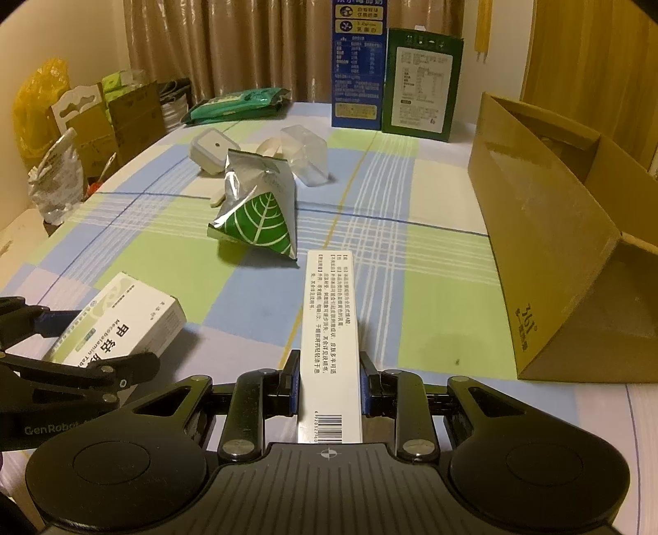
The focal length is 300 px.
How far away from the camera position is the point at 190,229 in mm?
311

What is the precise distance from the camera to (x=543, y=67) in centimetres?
43.0

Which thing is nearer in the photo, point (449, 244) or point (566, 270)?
point (566, 270)

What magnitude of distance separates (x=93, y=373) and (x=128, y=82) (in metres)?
1.507

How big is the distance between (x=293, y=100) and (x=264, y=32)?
16.21 inches

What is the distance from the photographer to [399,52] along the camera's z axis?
1.267 ft

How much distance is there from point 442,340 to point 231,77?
1.669 meters

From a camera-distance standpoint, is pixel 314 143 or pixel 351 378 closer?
pixel 351 378

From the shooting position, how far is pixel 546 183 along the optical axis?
0.166m

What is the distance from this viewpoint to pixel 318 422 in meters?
0.105

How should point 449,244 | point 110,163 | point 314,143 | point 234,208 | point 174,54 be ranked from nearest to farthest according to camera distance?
point 234,208
point 449,244
point 314,143
point 110,163
point 174,54

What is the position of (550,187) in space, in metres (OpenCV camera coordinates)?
(0.151, -0.066, 0.161)

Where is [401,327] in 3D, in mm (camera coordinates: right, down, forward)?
(55, 32, 222)

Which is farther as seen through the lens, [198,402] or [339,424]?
[339,424]

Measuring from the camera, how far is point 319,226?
0.309m

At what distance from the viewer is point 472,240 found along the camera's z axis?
297 millimetres

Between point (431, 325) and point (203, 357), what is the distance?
16.9cm

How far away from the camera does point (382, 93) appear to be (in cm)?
45.7

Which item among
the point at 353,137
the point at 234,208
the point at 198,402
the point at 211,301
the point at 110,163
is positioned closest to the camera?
the point at 198,402

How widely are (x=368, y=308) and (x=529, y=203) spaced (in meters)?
0.154

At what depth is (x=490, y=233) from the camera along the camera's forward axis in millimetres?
295

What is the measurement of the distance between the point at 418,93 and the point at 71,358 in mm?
569

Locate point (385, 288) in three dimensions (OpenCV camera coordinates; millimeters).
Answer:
(47, 3, 250)
